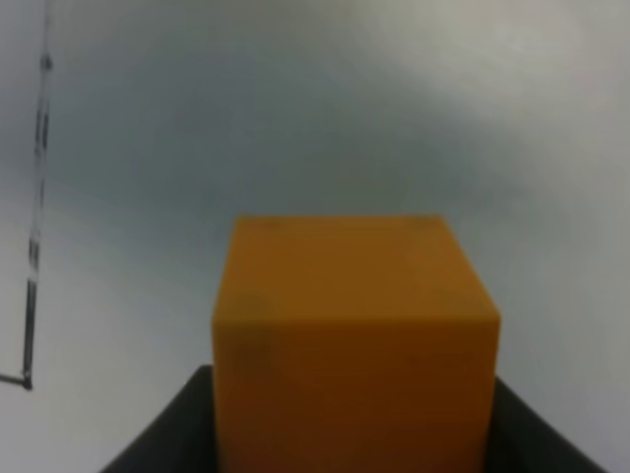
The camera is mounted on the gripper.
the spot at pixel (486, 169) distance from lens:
16.9 cm
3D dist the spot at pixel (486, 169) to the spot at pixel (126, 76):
9.4 cm
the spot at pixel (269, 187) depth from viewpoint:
17.3 cm
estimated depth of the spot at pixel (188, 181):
17.4 cm
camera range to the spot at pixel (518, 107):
16.2 cm
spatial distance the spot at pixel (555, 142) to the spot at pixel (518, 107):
1.4 cm
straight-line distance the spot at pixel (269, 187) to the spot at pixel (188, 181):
2.1 cm
